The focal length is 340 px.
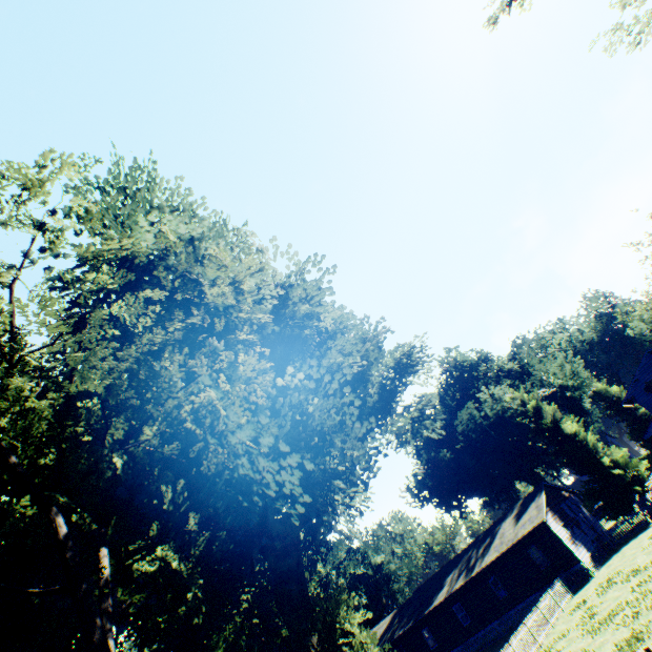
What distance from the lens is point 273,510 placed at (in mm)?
20147

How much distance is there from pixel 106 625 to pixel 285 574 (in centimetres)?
1590

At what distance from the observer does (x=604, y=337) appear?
7899 centimetres

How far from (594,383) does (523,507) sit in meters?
48.0

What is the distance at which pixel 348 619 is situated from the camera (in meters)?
16.5

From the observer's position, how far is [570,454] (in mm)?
34256

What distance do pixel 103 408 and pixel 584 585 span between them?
34658mm

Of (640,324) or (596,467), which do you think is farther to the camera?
(640,324)

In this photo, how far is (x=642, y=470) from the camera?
1244 inches

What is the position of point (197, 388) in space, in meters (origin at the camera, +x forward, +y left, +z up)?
(12.32, 4.71, -2.31)

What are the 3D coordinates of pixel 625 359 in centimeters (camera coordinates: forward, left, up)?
(7791, -6990, -786)

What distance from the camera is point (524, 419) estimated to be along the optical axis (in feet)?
127

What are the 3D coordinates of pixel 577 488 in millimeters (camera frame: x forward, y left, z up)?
(75244, -56928, -36839)

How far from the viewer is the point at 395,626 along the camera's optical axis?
4095 centimetres

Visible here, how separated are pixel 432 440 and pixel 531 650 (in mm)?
34175

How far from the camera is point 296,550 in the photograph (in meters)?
23.1

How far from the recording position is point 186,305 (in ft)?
58.3

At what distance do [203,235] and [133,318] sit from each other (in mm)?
7690

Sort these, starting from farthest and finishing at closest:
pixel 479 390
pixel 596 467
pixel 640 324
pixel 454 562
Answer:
pixel 640 324 > pixel 479 390 > pixel 454 562 > pixel 596 467

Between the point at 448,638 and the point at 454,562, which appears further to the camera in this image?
the point at 454,562

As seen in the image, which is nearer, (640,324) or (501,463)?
(501,463)

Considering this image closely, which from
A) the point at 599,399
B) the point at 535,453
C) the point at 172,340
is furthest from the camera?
the point at 599,399

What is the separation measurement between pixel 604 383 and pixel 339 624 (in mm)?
72348
